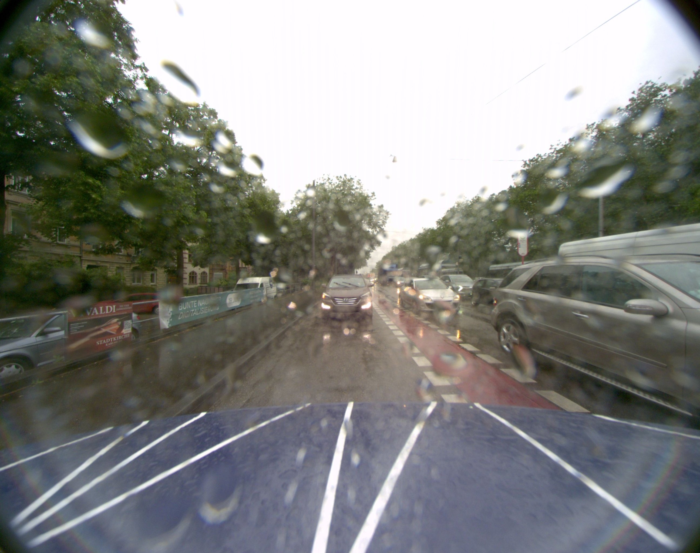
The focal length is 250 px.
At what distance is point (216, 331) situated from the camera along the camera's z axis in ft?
27.4

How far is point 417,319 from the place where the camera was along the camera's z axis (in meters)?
9.45

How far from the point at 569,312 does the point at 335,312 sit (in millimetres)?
6144

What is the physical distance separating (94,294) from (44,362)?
1849 centimetres

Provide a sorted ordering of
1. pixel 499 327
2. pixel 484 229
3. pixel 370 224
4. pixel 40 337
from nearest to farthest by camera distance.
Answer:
pixel 499 327
pixel 40 337
pixel 370 224
pixel 484 229

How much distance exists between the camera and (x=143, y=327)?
540 centimetres

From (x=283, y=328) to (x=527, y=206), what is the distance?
41.4m

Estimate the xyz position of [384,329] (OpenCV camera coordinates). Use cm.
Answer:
(103, 158, 778)

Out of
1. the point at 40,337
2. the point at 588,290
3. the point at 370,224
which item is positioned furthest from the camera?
the point at 370,224

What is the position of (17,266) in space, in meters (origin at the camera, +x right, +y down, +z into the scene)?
(-12.49, -0.46, 9.21)

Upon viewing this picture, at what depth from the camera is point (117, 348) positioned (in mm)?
4827

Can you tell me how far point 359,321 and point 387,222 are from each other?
3662cm

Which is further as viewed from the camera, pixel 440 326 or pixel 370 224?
pixel 370 224

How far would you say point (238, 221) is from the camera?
848 inches

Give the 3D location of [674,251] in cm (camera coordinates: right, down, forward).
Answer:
(605, -51, 460)

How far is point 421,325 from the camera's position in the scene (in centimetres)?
824

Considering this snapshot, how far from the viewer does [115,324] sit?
4.77 meters

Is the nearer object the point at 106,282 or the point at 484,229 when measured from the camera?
the point at 106,282

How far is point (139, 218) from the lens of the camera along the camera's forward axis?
844 cm

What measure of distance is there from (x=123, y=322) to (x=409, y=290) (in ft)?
30.0

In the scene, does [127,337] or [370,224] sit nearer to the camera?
[127,337]

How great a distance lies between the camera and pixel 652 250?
493 centimetres

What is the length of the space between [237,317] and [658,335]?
10.6 m
